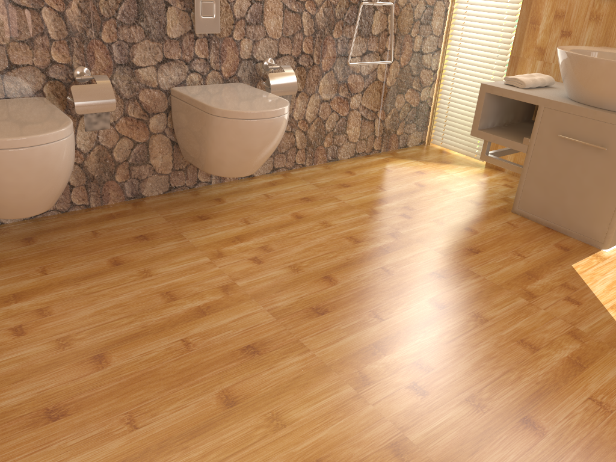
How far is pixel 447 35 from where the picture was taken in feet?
10.8

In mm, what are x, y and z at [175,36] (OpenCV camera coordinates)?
(-565, -829, 2272)

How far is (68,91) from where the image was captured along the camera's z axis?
2.10 m

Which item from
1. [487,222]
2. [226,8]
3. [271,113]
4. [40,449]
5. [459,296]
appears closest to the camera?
[40,449]

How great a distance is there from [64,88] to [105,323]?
1.01 meters

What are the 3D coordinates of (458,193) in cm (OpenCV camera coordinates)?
(80, -20, 284)

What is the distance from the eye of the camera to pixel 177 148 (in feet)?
8.16

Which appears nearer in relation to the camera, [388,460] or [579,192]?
[388,460]

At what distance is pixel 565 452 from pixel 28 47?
2159 millimetres

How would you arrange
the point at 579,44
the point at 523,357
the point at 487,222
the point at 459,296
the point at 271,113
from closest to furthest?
the point at 523,357 → the point at 459,296 → the point at 271,113 → the point at 487,222 → the point at 579,44

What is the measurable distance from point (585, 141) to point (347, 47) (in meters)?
1.28

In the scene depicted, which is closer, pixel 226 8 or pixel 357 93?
pixel 226 8

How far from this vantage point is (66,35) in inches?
79.6

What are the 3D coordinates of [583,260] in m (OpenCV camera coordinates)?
(1.16, 0.13, 2.24)

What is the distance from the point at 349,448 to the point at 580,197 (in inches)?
66.7

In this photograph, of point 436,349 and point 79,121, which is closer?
point 436,349

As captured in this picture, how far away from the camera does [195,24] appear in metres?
2.29

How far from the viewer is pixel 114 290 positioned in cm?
181

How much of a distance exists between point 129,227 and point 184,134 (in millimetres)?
472

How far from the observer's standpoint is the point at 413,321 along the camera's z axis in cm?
177

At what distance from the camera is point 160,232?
2211 millimetres

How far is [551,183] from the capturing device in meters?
2.46

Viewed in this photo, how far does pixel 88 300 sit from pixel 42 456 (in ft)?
2.05
